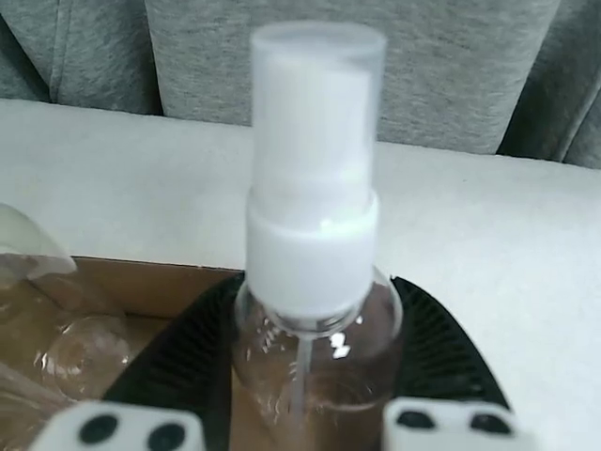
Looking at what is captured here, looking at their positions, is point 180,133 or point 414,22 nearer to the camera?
point 414,22

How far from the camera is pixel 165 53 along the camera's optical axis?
206mm

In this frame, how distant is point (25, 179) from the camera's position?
23.2 centimetres

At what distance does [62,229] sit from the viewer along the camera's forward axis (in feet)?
0.713

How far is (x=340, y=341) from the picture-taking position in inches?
4.13

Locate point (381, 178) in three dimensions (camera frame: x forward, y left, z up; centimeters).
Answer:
(24.2, -4.1, 2.7)

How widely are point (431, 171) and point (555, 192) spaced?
7.1cm

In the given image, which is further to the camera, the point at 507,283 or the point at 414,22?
the point at 507,283

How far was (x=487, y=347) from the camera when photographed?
197mm

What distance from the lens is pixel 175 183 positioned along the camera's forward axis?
0.773ft

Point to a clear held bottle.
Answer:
(320, 329)

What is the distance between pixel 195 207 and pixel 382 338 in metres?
0.150

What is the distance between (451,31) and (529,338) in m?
0.142

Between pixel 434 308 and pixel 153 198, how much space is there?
0.556 feet

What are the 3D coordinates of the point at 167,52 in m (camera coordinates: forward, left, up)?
(0.204, 0.068, 0.083)

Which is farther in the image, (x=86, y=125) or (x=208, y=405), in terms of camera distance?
(x=86, y=125)

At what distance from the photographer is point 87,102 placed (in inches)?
10.42

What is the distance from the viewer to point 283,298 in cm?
9.7
